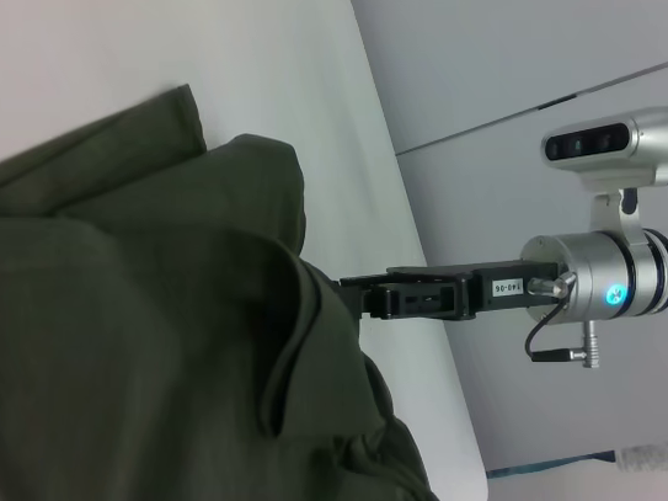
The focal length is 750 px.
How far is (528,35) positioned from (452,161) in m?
0.154

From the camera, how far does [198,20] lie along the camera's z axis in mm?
479

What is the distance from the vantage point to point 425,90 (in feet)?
2.737

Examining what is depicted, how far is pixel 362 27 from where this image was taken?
0.850 meters

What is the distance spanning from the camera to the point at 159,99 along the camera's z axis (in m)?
0.403

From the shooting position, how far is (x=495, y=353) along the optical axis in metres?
0.838

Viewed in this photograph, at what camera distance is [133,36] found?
403mm

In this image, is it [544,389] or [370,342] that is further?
[544,389]

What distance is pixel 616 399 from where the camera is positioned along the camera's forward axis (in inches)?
31.37

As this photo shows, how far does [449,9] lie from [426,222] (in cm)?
23.4

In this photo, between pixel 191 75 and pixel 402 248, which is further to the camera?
pixel 402 248

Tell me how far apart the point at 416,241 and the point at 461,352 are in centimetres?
14.1

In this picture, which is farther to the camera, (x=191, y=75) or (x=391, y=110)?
(x=391, y=110)

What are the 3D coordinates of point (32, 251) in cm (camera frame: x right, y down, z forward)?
(-10.8, 0.0, 27.2)

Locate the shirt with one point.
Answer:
(147,348)

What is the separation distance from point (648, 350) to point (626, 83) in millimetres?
275

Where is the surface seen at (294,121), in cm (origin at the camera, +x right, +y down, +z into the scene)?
(-3.1, -10.1, 58.5)

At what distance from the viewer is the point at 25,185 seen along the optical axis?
294 mm
